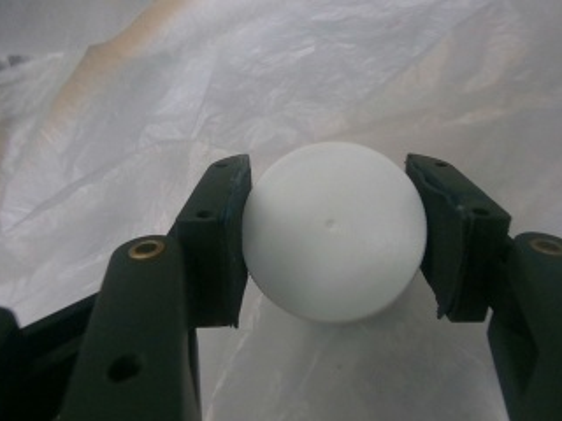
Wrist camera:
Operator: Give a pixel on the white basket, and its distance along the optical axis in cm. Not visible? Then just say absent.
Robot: absent
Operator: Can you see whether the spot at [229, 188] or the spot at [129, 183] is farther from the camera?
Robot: spot at [129, 183]
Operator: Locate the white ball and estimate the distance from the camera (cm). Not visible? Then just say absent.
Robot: [334, 230], 9.3 centimeters
